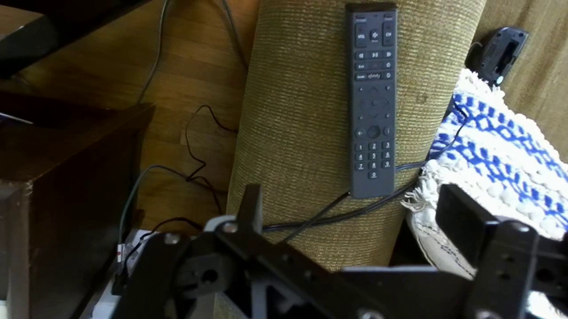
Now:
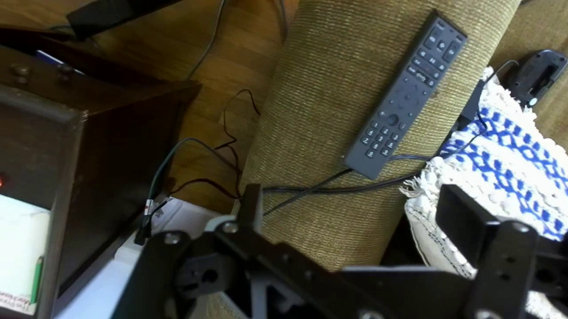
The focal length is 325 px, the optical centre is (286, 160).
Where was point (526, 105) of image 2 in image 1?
[494, 84]
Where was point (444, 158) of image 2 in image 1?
[437, 159]
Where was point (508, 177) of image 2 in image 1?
[496, 163]
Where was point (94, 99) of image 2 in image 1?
[37, 157]
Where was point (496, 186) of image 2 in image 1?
[490, 177]
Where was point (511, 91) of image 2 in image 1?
[479, 73]
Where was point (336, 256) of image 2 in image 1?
hidden
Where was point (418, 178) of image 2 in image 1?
[419, 188]
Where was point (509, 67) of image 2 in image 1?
[472, 49]
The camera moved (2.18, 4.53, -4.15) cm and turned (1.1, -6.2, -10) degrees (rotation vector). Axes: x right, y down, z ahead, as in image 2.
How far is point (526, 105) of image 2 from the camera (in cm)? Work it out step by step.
Match in image 1: (494, 84)
Lens distortion: small
Corrected for the turn = (494, 84) rotated by (-1.1, 6.2, 10) degrees = (557, 128)
Disparity in x = 557 - 526 = 31 px
Pixels from centre = 557 - 286 = 271 px
Depth = (focal length · move right - pixels from centre · move ahead) / disparity = (325 · 2.18 - 271 · (-4.15)) / 31 = (708.5 - (-1124.65)) / 31 = 1833.15 / 31 = 59.1 cm
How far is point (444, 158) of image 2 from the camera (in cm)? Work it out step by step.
Match in image 1: (437, 159)
Lens distortion: small
Corrected for the turn = (437, 159) rotated by (-1.1, 6.2, 10) degrees = (479, 196)
Disparity in y = 196 - 158 = 38 px
Pixels from centre = 196 - 160 = 36 px
Depth = (focal length · move down - pixels from centre · move ahead) / disparity = (325 · 4.53 - 36 · (-4.15)) / 38 = (1472.25 - (-149.4)) / 38 = 1621.65 / 38 = 42.7 cm
